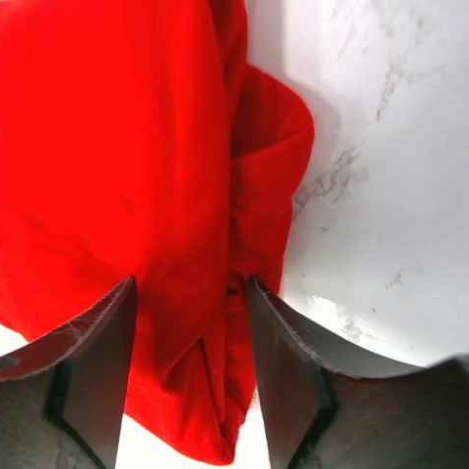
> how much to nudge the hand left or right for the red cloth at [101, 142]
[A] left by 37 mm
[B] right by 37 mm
[A] left by 37 mm
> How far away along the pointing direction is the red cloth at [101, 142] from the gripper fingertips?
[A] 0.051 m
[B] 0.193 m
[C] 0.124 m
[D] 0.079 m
[A] 0.051 m
